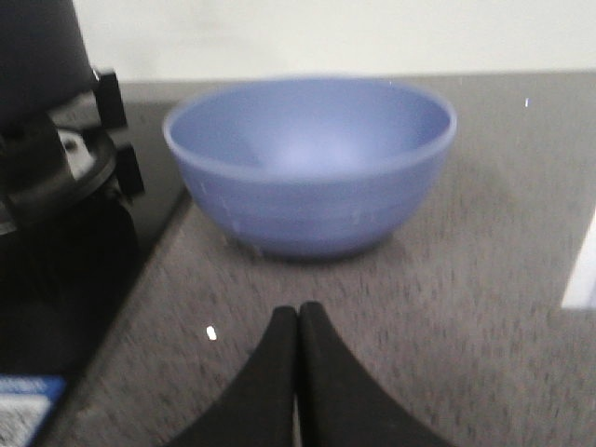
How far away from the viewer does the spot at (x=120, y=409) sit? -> 17.5 cm
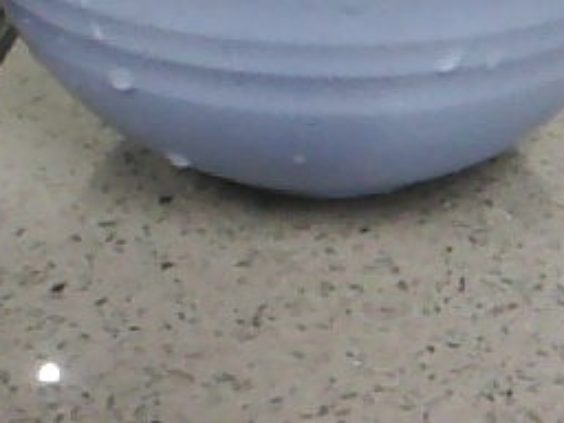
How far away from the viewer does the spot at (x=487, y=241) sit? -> 21.7 cm
